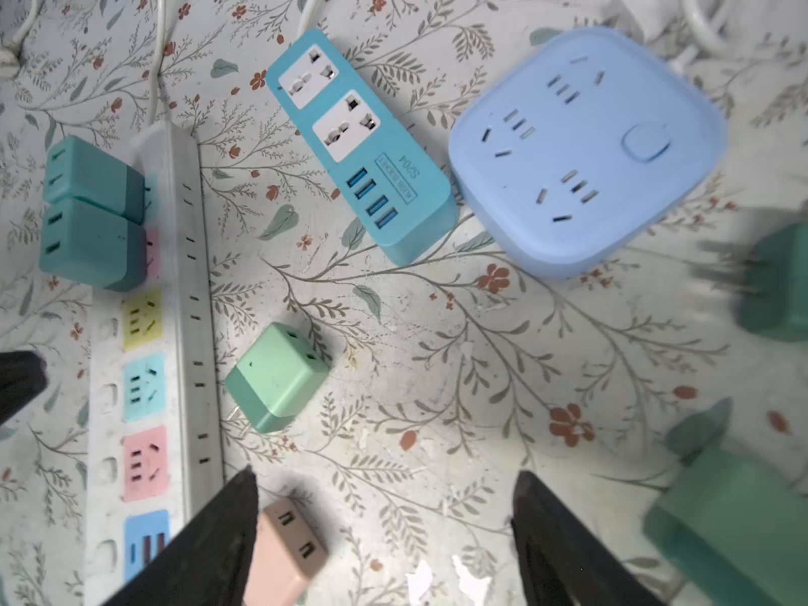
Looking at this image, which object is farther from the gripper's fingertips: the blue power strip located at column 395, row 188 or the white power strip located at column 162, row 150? the white power strip
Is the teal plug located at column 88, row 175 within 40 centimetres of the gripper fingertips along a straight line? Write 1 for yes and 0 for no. 1
